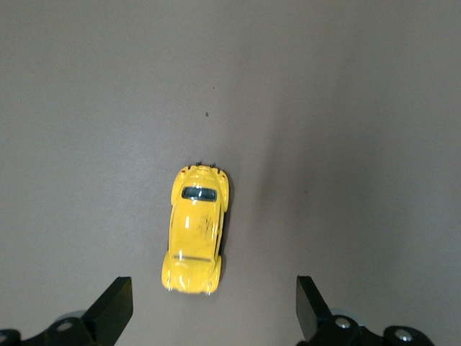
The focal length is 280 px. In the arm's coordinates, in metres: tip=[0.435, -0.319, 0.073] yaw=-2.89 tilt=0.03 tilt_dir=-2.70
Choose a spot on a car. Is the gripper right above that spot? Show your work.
Car: pixel (196, 229)
Spot straight below the gripper: (217, 253)
Offset right in the picture ~ -0.015 m
Offset up in the picture ~ 0.019 m
Picture right, in the arm's axes = (cos(yaw), sin(yaw)) = (cos(-2.89), sin(-2.89)) = (-0.969, -0.249)
Picture up, in the arm's axes = (-sin(yaw), cos(yaw)) = (0.249, -0.969)
Move = offset right * picture right + offset up * picture up = -0.015 * (-0.969, -0.249) + 0.019 * (0.249, -0.969) = (0.019, -0.015) m
Target = tip + move = (0.435, -0.319) + (0.019, -0.015) = (0.454, -0.334) m
Distance to move = sqrt(0.019**2 + (-0.015)**2) = 0.024 m
Lined up (within 0.02 m)? 0.024 >= 0.02, so no
